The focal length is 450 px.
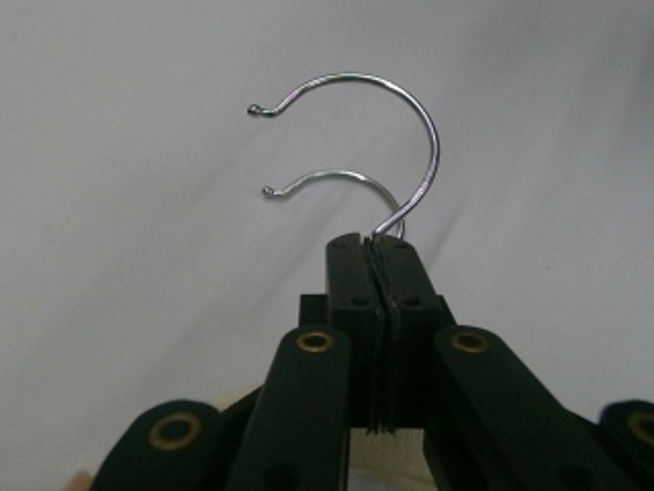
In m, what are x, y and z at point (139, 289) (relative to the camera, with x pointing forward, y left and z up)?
(0.148, 0.063, -0.015)

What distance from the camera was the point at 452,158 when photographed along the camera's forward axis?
17.6 centimetres

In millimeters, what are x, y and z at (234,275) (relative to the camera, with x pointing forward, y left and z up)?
(151, 32, -10)

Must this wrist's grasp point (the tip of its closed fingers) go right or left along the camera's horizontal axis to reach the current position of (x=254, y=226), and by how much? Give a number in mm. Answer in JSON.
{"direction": "left", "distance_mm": 34}

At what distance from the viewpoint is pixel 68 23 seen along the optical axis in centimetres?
21.4

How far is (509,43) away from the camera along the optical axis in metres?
0.208

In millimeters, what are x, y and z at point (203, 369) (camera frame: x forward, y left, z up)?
(136, 38, -38)

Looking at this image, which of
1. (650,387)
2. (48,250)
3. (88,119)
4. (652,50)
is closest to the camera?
(650,387)

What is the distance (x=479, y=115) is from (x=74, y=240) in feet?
0.544

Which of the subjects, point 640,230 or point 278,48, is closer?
point 640,230

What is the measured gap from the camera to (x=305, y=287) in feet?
0.491

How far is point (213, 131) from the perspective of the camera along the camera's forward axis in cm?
18.2

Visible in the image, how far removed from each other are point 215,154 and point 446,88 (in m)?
0.103

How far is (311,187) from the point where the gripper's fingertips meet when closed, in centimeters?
6.4

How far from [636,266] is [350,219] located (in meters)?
0.101

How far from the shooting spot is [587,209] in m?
0.165

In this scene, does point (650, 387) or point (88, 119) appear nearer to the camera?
point (650, 387)

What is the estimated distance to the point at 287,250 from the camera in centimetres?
15.6

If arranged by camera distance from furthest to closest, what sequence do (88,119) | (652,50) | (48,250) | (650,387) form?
(652,50) → (88,119) → (48,250) → (650,387)

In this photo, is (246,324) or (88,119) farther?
(88,119)

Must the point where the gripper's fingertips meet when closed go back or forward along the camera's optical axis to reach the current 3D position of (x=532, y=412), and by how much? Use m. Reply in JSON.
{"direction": "back", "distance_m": 0.058}

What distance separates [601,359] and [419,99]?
0.121m

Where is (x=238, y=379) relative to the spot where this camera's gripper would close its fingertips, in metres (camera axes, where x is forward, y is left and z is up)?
(0.021, 0.035, -0.033)

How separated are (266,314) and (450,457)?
0.286ft

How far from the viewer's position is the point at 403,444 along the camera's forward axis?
0.101 meters

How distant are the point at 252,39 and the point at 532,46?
132 mm

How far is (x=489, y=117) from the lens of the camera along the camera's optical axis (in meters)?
0.186
